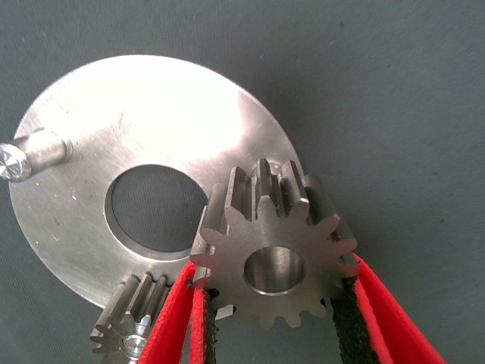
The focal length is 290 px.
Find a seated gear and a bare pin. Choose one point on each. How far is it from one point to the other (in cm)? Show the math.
Seated gear: pixel (132, 326), depth ~ 12.6 cm
Bare pin: pixel (34, 152), depth ~ 10.4 cm
Gap in the image plane ~ 7.8 cm
Depth gap = 12.6 - 10.4 = 2.2 cm
Total distance = sqrt(gap in the image plane**2 + depth gap**2) = sqrt(7.8**2 + 2.2**2) = 8.1 cm
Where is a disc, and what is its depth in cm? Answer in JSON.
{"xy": [151, 121], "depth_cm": 11.8}
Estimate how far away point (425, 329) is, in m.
0.165
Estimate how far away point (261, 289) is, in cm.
7.6
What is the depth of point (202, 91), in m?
0.113
